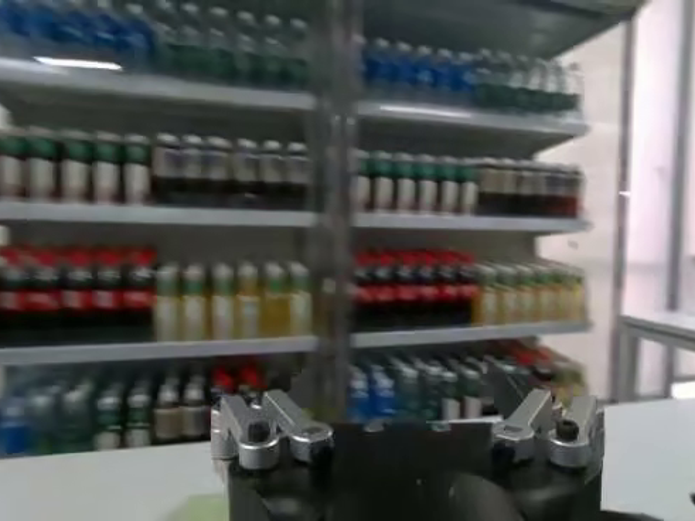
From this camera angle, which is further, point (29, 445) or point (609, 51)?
point (609, 51)

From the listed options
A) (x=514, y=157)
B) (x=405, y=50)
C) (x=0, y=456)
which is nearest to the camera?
(x=0, y=456)

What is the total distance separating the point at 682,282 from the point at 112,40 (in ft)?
8.830

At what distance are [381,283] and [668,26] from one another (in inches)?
84.98

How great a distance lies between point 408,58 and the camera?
1478 mm

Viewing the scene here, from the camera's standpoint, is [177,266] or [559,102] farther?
[559,102]

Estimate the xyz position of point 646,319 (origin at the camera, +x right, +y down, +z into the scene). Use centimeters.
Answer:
(89.0, 17.4, 132.5)

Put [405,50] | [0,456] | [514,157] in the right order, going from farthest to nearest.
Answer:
[514,157] → [405,50] → [0,456]

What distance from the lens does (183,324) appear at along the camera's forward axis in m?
1.289

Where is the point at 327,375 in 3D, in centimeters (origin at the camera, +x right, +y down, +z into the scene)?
(-5.4, 32.4, 131.2)

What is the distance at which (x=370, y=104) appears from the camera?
143.4 centimetres

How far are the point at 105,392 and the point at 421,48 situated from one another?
139.4 cm

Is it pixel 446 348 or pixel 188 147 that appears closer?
pixel 188 147

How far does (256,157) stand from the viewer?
1.344 m

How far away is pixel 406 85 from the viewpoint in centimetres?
148.3

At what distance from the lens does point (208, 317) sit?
1.315 m

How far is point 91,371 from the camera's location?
1403 mm

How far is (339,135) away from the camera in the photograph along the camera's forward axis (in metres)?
1.277

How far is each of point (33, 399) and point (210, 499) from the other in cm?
103.6

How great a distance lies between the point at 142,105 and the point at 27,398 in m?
0.845

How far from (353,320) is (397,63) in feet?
2.690

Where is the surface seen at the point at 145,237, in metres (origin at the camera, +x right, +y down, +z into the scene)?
(-0.638, -0.074, 1.505)

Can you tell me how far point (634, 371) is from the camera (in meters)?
1.402
